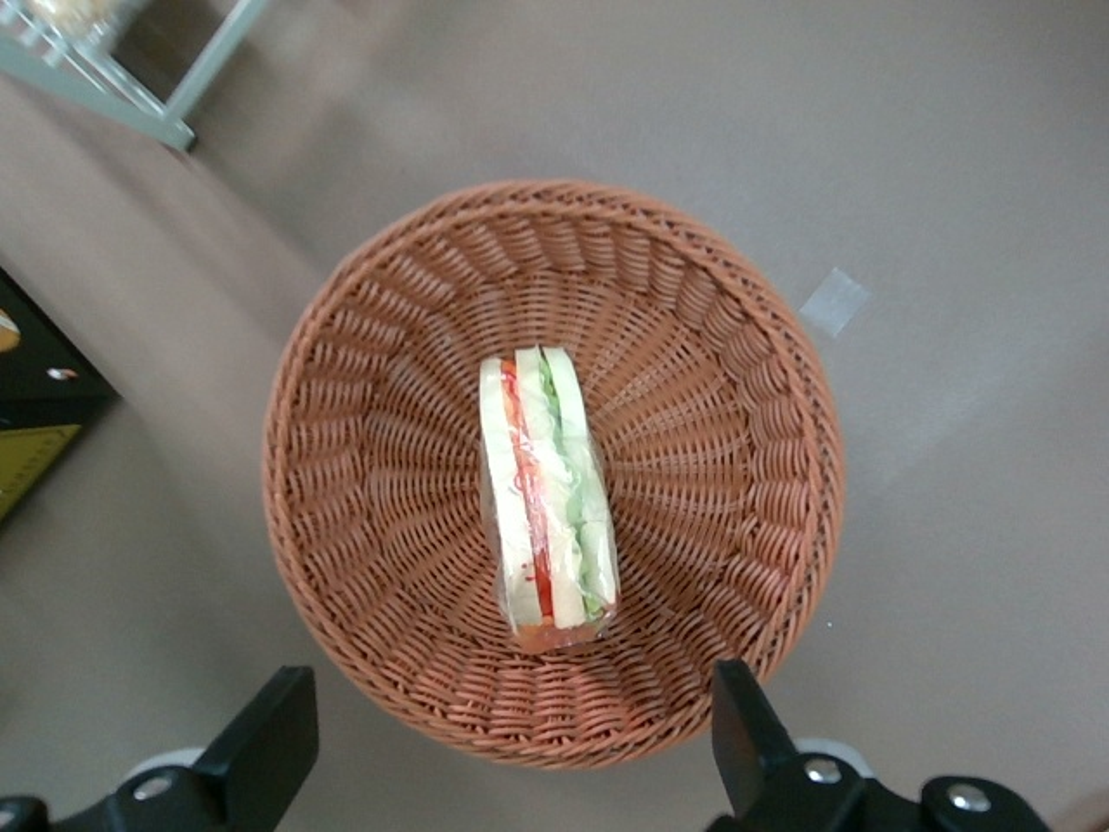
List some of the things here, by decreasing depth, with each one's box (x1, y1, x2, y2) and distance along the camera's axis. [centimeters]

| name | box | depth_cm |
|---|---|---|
| black and yellow box | [0, 269, 114, 522] | 37.6 |
| clear tape piece | [801, 267, 872, 338] | 36.1 |
| brown wicker basket | [263, 182, 842, 768] | 36.0 |
| light blue rack | [0, 0, 269, 151] | 31.8 |
| wrapped sandwich | [480, 347, 619, 653] | 28.3 |

